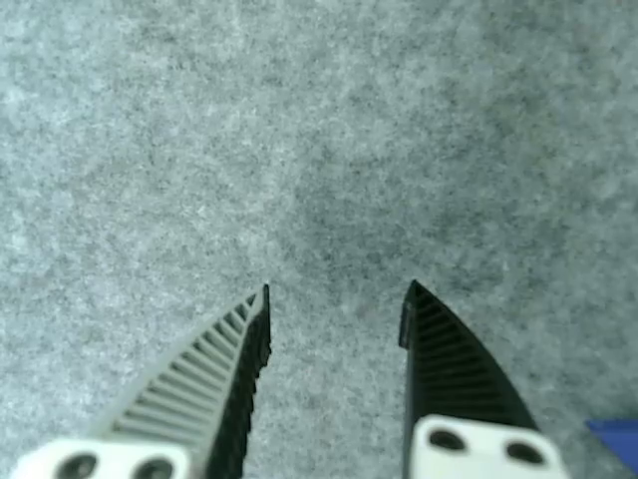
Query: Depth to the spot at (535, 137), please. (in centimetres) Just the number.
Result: 12.3
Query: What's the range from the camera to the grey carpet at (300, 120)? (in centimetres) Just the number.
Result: 12.4
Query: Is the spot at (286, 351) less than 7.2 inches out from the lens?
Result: yes
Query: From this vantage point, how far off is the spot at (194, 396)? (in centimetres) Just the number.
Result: 8.7
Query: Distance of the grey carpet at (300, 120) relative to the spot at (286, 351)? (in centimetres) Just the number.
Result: 6.9
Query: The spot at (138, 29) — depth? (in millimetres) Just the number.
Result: 122
